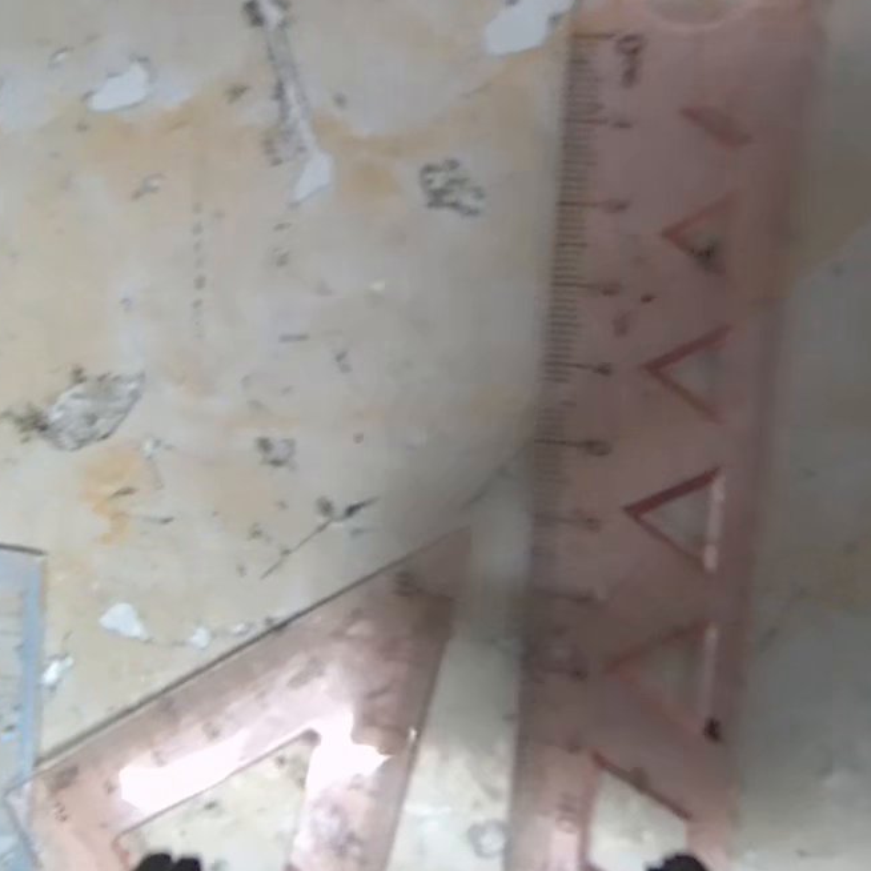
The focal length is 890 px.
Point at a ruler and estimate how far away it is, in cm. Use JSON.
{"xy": [687, 68], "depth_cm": 11.7}
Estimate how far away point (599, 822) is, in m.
0.131
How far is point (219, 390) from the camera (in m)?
0.136
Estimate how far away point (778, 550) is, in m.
0.121
